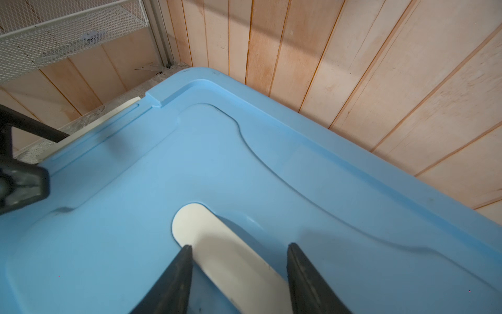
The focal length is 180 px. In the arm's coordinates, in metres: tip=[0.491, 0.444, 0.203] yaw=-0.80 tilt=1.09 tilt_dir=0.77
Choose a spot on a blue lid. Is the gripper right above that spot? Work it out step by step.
Blue lid: at (206, 143)
Spot straight below the gripper: (236, 254)
Gap right in the image: about -0.024 m
Gap up in the image: about 0.075 m
Image right, in the arm's axes = (cos(yaw), sin(yaw)) = (cos(-0.80), sin(-0.80)) = (0.697, -0.717)
Image up, in the arm's axes = (-sin(yaw), cos(yaw)) = (0.717, 0.697)
Move = gap right * image right + gap up * image up = -0.024 * (0.697, -0.717) + 0.075 * (0.717, 0.697) = (0.037, 0.069) m
Target = tip + move = (0.491, 0.444) + (0.037, 0.069) = (0.528, 0.513) m
Length of the move = sqrt(0.037^2 + 0.069^2) = 0.078 m
Lined up (within 0.02 m)? 0.078 >= 0.02, so no
